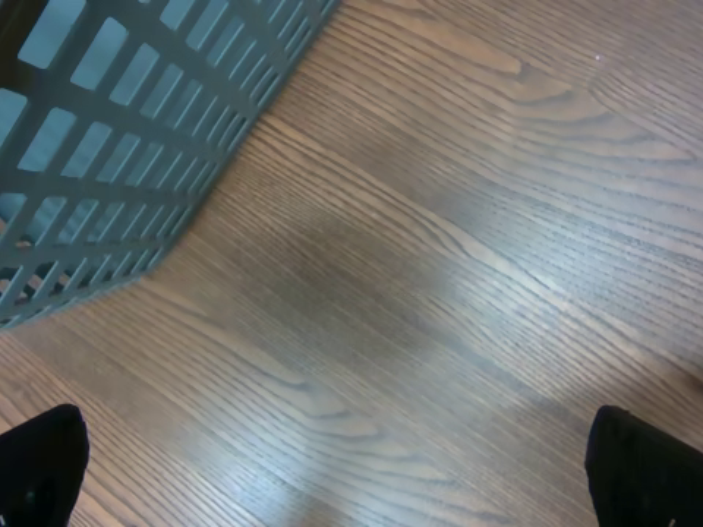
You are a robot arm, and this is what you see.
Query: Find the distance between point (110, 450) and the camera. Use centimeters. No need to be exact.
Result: 39 centimeters
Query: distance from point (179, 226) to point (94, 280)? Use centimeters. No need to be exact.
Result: 9 centimeters
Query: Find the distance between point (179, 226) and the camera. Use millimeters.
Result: 356 millimeters
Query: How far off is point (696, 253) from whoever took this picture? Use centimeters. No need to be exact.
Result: 33 centimeters
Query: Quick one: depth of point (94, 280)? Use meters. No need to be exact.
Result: 0.28 meters
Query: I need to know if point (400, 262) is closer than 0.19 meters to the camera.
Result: No
